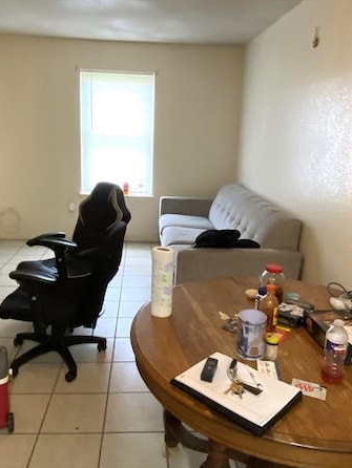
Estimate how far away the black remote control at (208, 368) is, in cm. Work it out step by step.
Opposite edges: (214, 358), (205, 381)
True size parallel to the image plane ≈ 7.1 cm
Size in pixels = √((214 − 205)² + (381 − 358)²) = 25 px
Focal length ≈ 410 px
Depth = focal length × true size / size in pixels = 410 × 7.1 / 25 = 116.4 cm
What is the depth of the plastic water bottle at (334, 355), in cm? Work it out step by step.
Opposite edges: (338, 319), (331, 383)
True size parallel to the image plane ≈ 18.5 cm
Size in pixels = √((338 − 331)² + (383 − 319)²) = 64 px
Depth = focal length × true size / size in pixels = 410 × 18.5 / 64 = 118.5 cm
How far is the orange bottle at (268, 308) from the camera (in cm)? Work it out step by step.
Opposite edges: (268, 283), (268, 332)
True size parallel to the image plane ≈ 17.0 cm
Size in pixels = 332 − 283 = 49 px
Depth = focal length × true size / size in pixels = 410 × 17.0 / 49 = 142.2 cm
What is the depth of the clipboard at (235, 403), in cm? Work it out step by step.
Opposite edges: (186, 369), (281, 417)
True size parallel to the image plane ≈ 27.0 cm
Size in pixels = √((281 − 186)² + (417 − 369)²) = 106 px
Depth = focal length × true size / size in pixels = 410 × 27.0 / 106 = 104.4 cm
